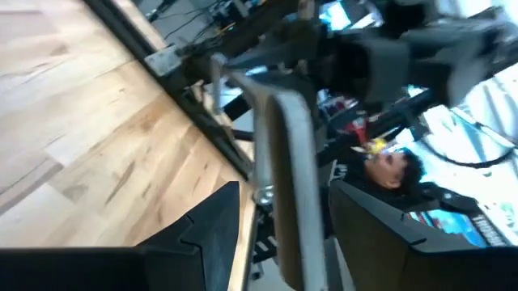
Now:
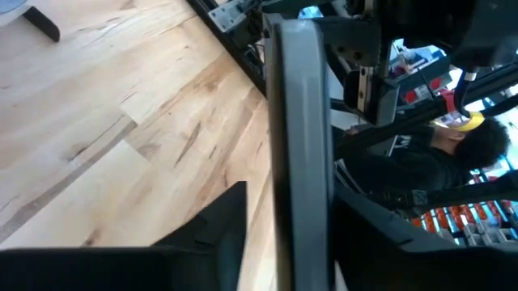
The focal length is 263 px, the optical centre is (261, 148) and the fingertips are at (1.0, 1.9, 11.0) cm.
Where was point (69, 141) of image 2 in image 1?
out of view
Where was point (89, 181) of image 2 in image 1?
[3, 227]
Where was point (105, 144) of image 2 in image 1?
[24, 188]
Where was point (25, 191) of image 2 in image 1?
out of view
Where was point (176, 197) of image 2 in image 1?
[103, 238]
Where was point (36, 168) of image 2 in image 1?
out of view
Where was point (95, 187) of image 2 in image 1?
[9, 234]
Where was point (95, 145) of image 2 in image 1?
[12, 190]
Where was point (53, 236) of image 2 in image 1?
out of view
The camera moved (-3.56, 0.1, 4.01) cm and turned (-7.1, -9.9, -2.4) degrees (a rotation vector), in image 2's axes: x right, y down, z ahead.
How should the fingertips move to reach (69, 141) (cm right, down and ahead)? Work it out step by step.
Same point in image 1: out of view, so can't triangulate
Depth by eye ≈ 27.0 cm
Right of the camera ≈ -20.0 cm
Down from the camera ≈ -0.8 cm
Offset = (right, down, depth) - fingertips = (-20.0, -0.8, 27.0) - (1.0, 1.9, 11.0) = (-21.0, -2.7, 16.0) cm
Would the fingertips close on that exact spot? no
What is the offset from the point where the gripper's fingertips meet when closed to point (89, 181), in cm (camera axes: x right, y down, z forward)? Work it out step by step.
Same point in image 1: (3, 227)
Lens distortion: small
Corrected for the turn = (3, 227) rotated by (7.1, 9.9, 2.4) degrees = (83, 176)
Shift in x = 83 - 89 = -6 px, too small to triangulate
Depth by eye ≈ 27.0 cm
Right of the camera ≈ -17.8 cm
Down from the camera ≈ 3.5 cm
Offset = (right, down, depth) - fingertips = (-17.8, 3.5, 27.0) - (1.0, 1.9, 11.0) = (-18.8, 1.6, 16.0) cm
Would the fingertips close on that exact spot? no
